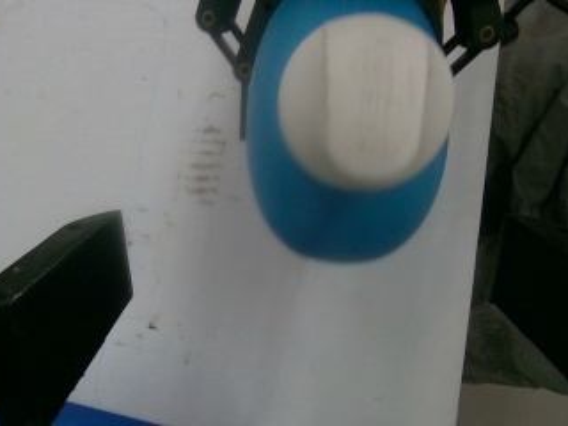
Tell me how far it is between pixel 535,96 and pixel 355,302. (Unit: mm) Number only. 314
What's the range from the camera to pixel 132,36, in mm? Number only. 368
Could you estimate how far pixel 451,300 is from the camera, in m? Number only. 0.319
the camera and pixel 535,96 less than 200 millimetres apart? No.
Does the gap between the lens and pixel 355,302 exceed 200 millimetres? Yes.
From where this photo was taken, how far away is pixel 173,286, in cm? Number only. 33.3
